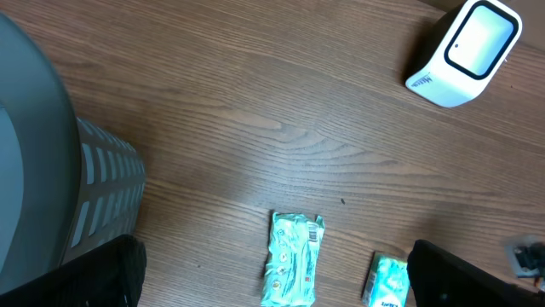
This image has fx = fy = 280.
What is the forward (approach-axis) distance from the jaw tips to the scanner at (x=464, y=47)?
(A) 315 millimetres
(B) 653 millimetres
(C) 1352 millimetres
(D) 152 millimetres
A

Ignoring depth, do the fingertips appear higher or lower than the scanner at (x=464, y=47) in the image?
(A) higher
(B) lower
B

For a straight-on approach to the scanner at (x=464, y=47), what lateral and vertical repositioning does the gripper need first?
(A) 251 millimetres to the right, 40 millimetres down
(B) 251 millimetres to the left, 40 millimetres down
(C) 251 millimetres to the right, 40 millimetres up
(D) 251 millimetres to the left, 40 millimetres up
C

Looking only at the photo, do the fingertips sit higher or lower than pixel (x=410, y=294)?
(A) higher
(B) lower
A

